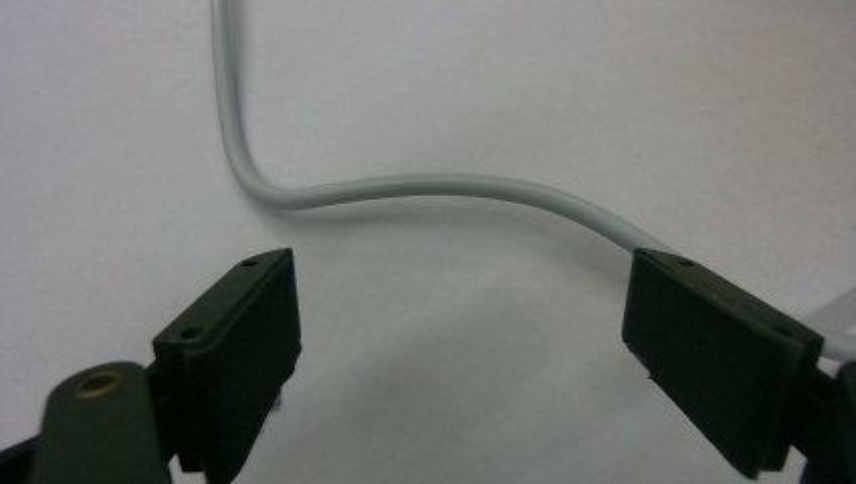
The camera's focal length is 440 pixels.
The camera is 13 cm above the table.
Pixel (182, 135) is 0 cm above the table.
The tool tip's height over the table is 3 cm.
